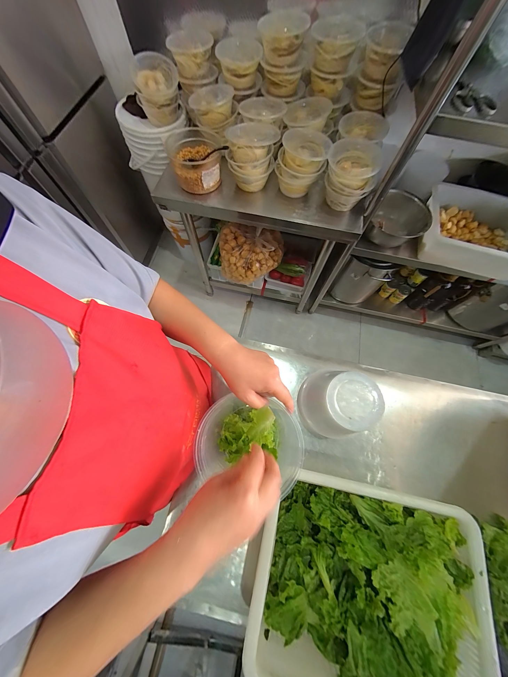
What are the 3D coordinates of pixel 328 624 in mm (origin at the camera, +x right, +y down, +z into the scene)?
(124, 477, 362)

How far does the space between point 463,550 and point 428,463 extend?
0.616 ft

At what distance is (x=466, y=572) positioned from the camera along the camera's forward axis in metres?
0.380

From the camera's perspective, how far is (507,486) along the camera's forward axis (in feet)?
1.782

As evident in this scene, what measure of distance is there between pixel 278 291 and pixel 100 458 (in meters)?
1.332

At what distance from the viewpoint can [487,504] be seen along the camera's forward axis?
0.530 meters

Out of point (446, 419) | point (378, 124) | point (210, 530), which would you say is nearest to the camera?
point (210, 530)

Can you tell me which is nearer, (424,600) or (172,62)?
(424,600)

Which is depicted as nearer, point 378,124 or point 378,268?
point 378,124

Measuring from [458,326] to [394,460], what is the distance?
1397 mm

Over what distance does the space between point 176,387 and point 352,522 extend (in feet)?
1.347

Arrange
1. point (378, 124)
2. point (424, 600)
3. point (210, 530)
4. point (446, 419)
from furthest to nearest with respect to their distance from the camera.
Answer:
point (378, 124), point (446, 419), point (424, 600), point (210, 530)

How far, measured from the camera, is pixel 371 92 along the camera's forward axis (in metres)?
0.808

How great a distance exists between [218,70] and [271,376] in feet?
4.099

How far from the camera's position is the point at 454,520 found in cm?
41.0

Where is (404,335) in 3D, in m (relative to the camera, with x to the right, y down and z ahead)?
(1.095, -0.024, 1.583)

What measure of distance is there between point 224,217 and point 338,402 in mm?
800

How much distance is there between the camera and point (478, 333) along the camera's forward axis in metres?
1.438

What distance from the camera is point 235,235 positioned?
3.786 feet

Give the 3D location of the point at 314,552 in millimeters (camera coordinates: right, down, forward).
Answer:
(111, 396, 402)

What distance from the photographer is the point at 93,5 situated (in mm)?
847

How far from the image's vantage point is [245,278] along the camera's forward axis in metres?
1.218

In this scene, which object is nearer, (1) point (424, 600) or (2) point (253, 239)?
(1) point (424, 600)
